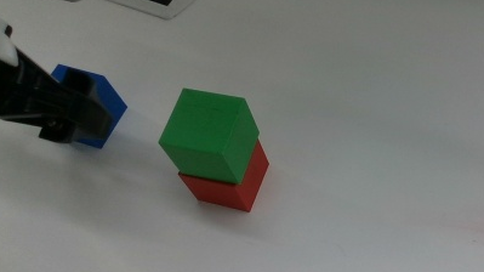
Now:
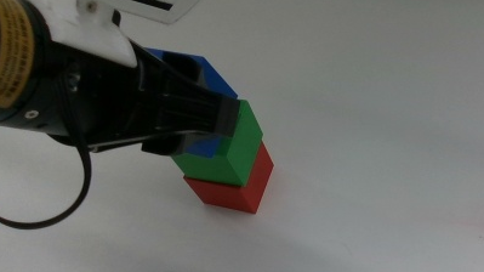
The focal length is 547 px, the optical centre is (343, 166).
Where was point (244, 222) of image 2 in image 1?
[238, 220]
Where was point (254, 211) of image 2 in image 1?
[248, 210]
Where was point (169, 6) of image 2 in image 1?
[168, 1]
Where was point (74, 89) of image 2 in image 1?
moved
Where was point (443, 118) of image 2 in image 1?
[440, 121]
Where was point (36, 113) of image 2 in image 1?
moved
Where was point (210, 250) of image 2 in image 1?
[203, 248]
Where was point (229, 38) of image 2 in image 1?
[228, 35]
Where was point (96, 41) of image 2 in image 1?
moved
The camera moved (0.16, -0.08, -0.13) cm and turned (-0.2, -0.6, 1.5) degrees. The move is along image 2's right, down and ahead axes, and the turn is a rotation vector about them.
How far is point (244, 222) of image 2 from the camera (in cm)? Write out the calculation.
Same point in image 1: (238, 220)
Lens distortion: small
Without the rotation = (238, 220) rotated by (0.2, 0.6, -1.5) degrees = (245, 221)
Disparity in x = 245 - 244 = 1 px, too small to triangulate
Estimated depth ≈ 46.9 cm
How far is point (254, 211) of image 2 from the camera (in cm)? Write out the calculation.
Same point in image 1: (248, 210)
Lens distortion: small
Without the rotation = (248, 210) rotated by (0.2, 0.6, -1.5) degrees = (255, 210)
Disparity in x = 255 - 254 = 1 px, too small to triangulate
Estimated depth ≈ 47.0 cm
